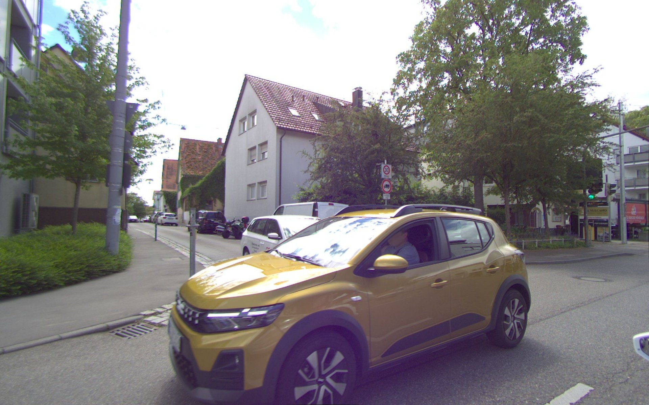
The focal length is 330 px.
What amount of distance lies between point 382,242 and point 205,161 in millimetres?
47832

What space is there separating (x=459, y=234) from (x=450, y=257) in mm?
289

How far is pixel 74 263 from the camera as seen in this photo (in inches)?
286

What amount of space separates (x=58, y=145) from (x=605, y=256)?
19693 millimetres

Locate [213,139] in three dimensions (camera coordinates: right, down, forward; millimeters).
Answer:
(-17842, -9854, 52361)

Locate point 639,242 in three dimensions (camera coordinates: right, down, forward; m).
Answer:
(18.32, 2.10, 19.55)

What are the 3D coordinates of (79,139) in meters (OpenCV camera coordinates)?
(-8.38, -2.12, 11.26)

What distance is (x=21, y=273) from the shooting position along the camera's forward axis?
6.03 metres

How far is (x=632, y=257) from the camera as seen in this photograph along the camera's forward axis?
1256 centimetres

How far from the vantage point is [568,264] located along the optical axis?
10.4 metres

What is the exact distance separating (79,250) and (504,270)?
8843mm

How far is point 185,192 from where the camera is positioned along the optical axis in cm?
3994

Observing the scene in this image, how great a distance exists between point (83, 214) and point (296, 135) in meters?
13.1

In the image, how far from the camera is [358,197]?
665 inches

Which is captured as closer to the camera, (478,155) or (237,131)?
(478,155)

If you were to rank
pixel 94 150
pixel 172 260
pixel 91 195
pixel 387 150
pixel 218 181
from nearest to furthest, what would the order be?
pixel 172 260 → pixel 94 150 → pixel 387 150 → pixel 91 195 → pixel 218 181

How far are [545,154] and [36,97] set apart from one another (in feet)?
57.2

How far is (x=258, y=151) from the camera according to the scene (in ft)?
81.7

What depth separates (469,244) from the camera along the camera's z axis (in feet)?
12.1

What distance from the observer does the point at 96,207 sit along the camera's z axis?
52.8 ft

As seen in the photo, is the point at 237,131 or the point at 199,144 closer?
the point at 237,131

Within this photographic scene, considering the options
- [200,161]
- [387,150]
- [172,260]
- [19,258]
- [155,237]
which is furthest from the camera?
[200,161]

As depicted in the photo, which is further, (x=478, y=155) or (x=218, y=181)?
(x=218, y=181)
